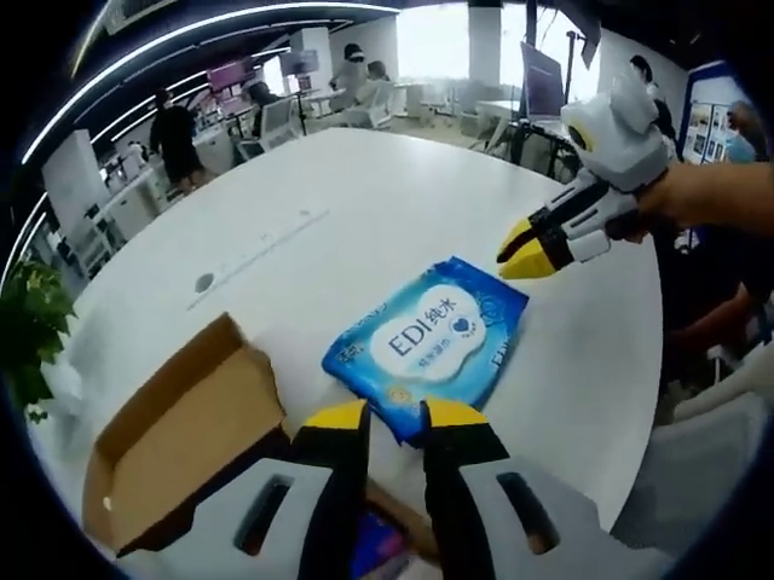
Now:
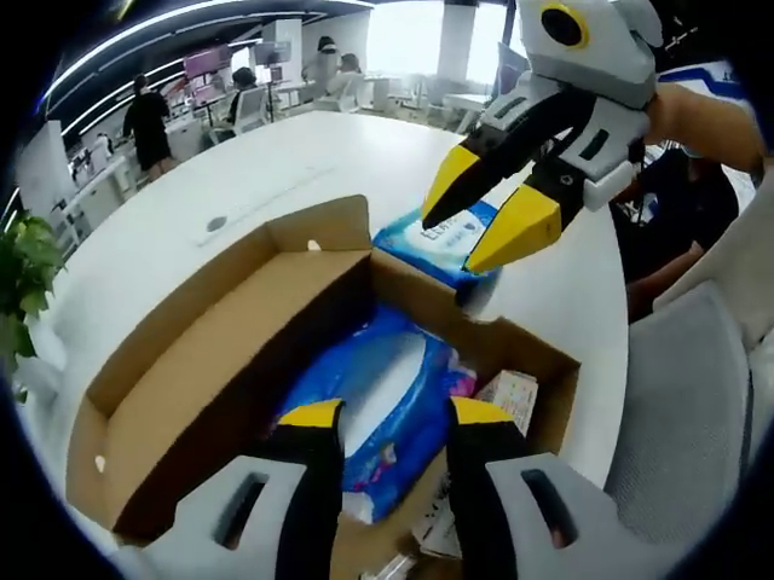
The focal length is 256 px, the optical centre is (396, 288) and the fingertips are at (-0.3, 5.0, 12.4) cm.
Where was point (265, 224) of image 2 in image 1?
[224, 315]
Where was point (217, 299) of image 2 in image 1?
[199, 379]
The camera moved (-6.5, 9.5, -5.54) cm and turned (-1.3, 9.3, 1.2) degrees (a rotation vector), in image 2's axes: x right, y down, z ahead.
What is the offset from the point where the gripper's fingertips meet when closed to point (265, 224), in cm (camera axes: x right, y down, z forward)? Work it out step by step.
Match in image 1: (224, 315)
Lens distortion: too large to triangulate
Estimated depth ≈ 24.7 cm
Right of the camera ≈ -14.3 cm
Down from the camera ≈ -7.0 cm
From the fingertips = (right, down, depth) − fingertips = (-14.3, -7.0, 24.7) − (-0.3, 5.0, 12.4) = (-14.0, -12.0, 12.3) cm
Is that point where the fingertips would close? no
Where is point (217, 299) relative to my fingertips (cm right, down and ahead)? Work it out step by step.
Match in image 1: (199, 379)
Lens distortion: too large to triangulate
Estimated depth ≈ 21.4 cm
Right of the camera ≈ -18.3 cm
Down from the camera ≈ 1.1 cm
From the fingertips = (right, down, depth) − fingertips = (-18.3, 1.1, 21.4) − (-0.3, 5.0, 12.4) = (-18.0, -3.9, 9.0) cm
Is that point where the fingertips would close? no
